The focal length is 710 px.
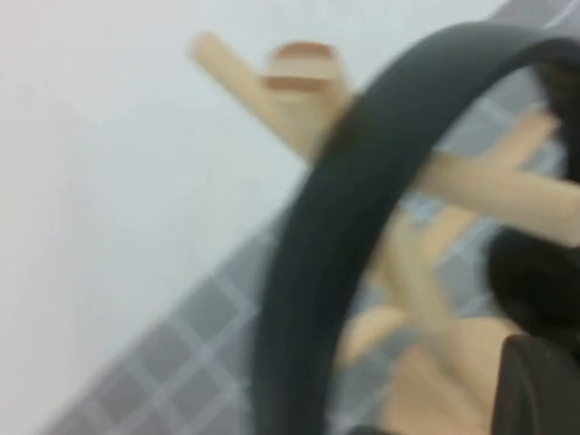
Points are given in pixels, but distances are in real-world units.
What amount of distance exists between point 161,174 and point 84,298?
0.387 ft

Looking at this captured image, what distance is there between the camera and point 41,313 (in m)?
0.537

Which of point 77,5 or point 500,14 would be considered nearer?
point 77,5

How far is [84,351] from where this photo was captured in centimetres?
58.1

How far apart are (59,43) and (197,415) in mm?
294

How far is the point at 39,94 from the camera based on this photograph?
0.436 meters

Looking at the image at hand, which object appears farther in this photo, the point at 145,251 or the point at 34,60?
the point at 145,251

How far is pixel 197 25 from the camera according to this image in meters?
0.466

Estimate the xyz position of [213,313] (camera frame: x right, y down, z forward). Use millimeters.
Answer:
(-64, 80, 593)

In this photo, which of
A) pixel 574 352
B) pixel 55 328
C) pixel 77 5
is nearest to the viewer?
pixel 574 352

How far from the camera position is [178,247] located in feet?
1.861

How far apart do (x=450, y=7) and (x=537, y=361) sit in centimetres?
50.9

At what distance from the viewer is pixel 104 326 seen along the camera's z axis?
57.7 centimetres

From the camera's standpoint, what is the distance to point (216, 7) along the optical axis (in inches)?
18.31

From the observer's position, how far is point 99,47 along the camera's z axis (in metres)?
0.439

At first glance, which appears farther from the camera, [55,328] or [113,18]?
[55,328]

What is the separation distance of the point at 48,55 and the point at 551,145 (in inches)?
13.74

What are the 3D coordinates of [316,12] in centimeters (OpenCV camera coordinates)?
(1.9, -14.4, 50.7)

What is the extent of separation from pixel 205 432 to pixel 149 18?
30.4 cm

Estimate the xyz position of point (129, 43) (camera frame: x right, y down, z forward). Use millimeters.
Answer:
(-100, -108, 448)

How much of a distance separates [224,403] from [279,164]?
0.630ft

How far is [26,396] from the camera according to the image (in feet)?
1.897

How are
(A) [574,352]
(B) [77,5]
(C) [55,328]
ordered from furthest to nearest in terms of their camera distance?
(C) [55,328]
(B) [77,5]
(A) [574,352]
